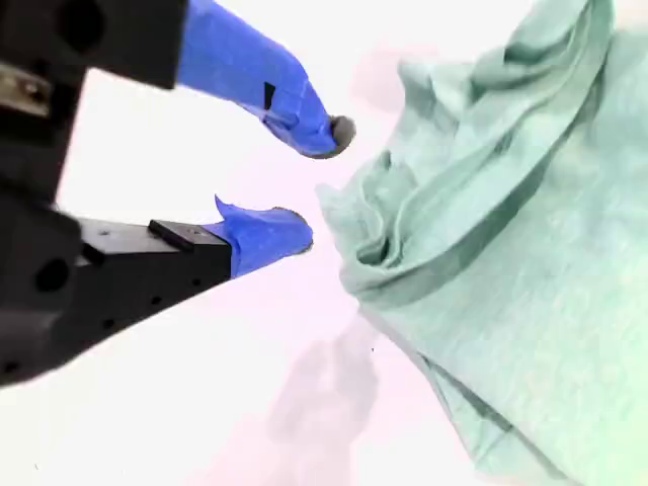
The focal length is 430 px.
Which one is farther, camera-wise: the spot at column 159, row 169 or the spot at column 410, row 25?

the spot at column 159, row 169

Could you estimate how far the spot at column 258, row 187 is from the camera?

around 10.8 inches

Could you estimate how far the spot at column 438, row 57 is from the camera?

around 9.2 inches

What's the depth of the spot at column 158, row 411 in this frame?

around 9.8 inches

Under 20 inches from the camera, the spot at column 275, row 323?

yes

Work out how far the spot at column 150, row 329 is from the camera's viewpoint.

around 11.0 inches

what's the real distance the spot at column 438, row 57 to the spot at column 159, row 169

around 9.0 inches

